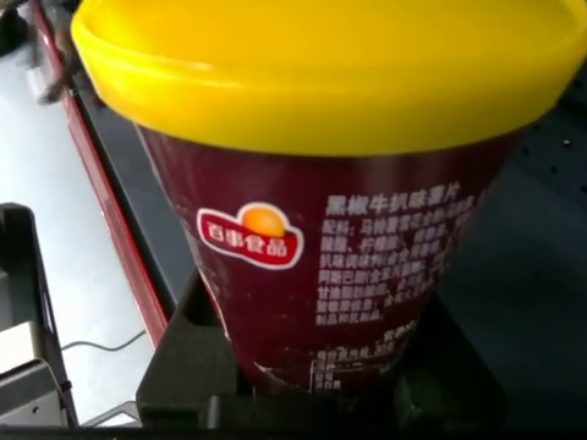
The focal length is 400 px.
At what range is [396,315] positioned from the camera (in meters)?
0.064

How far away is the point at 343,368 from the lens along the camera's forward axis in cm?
7.0

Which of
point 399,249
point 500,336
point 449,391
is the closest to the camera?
point 399,249

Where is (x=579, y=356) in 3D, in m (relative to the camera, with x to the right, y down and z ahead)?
(0.168, 0.081, 0.246)

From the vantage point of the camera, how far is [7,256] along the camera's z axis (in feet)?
1.565

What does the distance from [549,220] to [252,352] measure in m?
0.305

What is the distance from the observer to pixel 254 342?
0.068 m

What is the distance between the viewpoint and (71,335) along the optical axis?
47.21 inches

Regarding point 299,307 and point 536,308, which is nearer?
point 299,307

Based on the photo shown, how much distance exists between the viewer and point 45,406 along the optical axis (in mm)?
397

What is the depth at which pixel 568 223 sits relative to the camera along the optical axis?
30.1cm

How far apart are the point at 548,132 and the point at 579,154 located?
0.082 ft

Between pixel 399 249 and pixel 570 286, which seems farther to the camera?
pixel 570 286

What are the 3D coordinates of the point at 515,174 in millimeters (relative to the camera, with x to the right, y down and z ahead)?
(176, -37, 329)

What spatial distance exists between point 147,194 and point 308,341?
0.985 feet

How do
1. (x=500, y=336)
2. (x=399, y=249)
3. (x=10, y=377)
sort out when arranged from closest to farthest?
(x=399, y=249), (x=500, y=336), (x=10, y=377)

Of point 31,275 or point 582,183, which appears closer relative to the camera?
point 582,183

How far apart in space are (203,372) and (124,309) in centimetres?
127.9

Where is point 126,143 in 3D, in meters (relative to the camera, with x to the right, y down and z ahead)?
(-0.164, -0.075, 0.377)

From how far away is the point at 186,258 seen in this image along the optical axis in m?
0.290

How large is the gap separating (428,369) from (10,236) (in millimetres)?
576

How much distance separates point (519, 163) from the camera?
326 mm

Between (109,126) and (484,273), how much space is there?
0.365 meters
